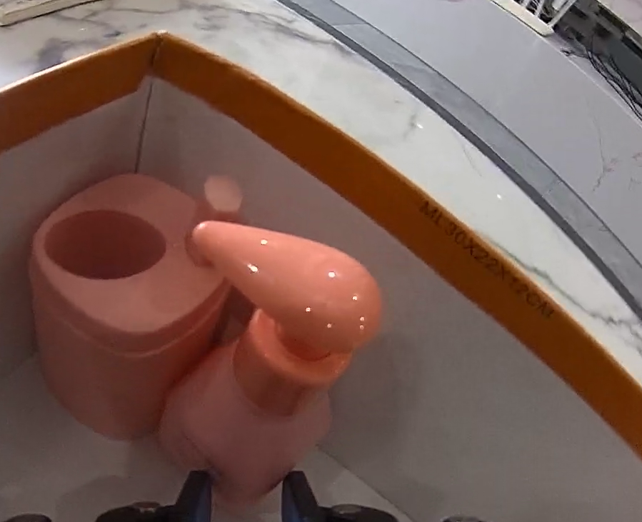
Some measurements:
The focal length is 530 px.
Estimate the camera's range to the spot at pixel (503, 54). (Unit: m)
1.448 m
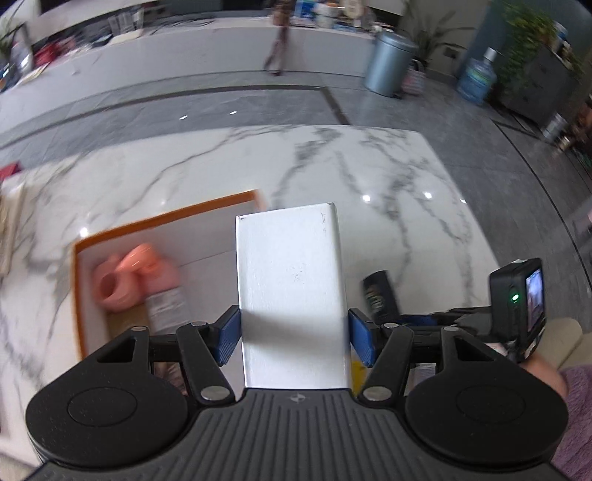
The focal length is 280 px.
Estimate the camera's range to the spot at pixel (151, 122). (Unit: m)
1.084 m
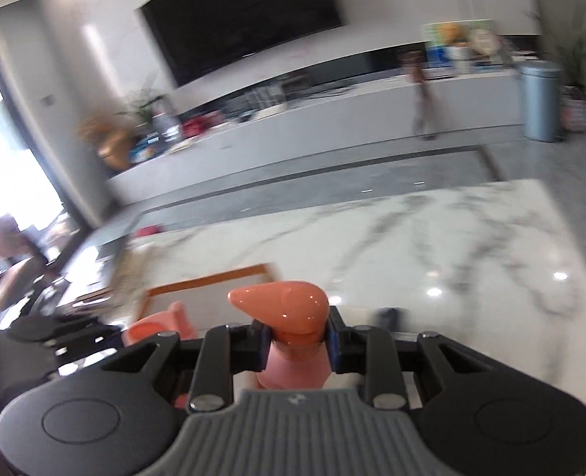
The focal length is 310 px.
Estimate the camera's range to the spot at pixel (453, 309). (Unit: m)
0.363 m
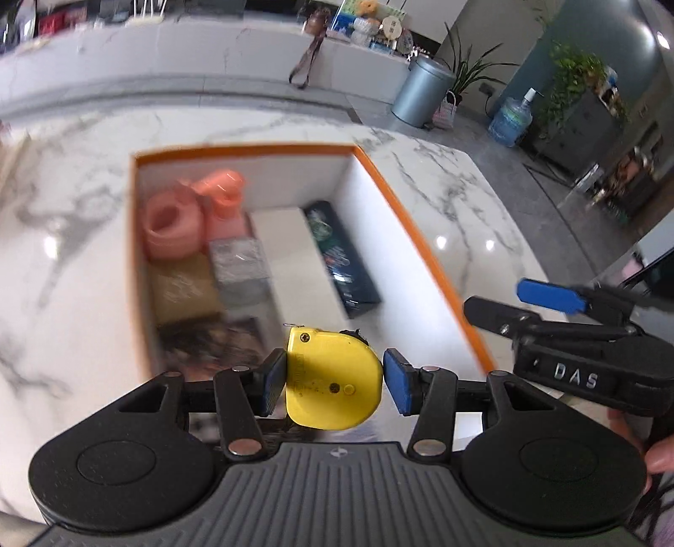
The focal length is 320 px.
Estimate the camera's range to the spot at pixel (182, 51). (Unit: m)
1.110 m
